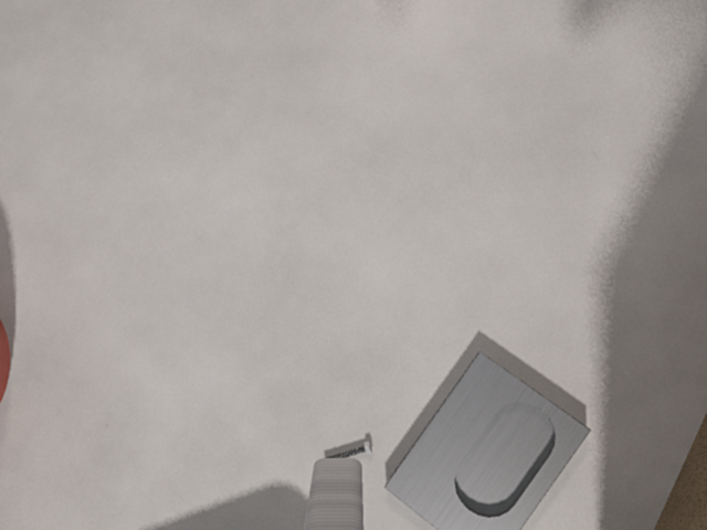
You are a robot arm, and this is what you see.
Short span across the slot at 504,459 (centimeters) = 2.7
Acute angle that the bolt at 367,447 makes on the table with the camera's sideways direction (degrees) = 18
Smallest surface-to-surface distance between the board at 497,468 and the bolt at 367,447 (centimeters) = 1.2
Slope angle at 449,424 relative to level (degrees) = 0
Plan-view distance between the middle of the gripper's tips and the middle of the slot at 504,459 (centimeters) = 2.3
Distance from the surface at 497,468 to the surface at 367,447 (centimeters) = 5.7
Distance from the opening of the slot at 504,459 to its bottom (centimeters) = 0.5
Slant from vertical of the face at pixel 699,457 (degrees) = 0
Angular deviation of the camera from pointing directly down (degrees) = 12
